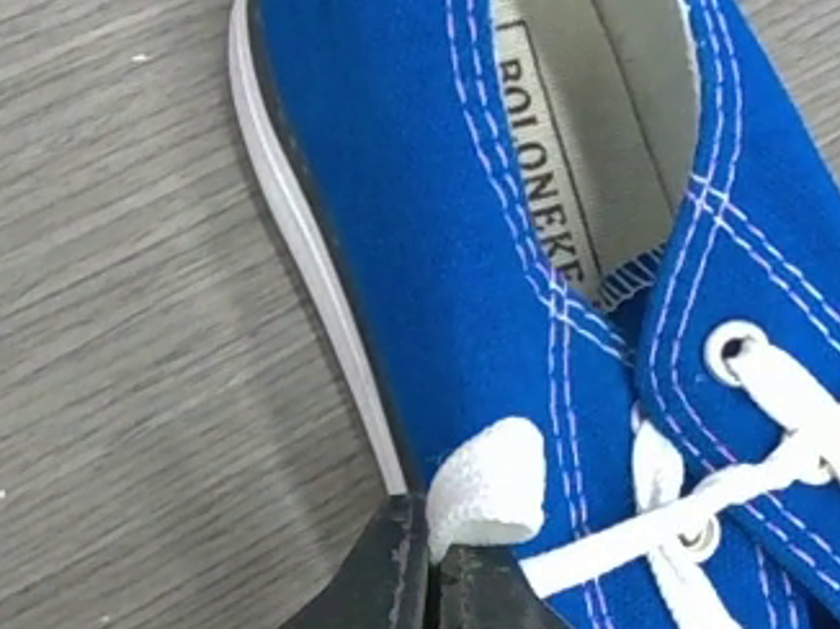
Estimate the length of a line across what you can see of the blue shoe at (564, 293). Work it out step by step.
Real size: about 8.2 cm
Opposite edges: (351, 384), (830, 180)
Size in pixels = sqrt((830 - 351)^2 + (384 - 180)^2) = 521 px
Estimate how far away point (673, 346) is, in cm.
15.7
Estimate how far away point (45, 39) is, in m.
0.190
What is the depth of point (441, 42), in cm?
14.5
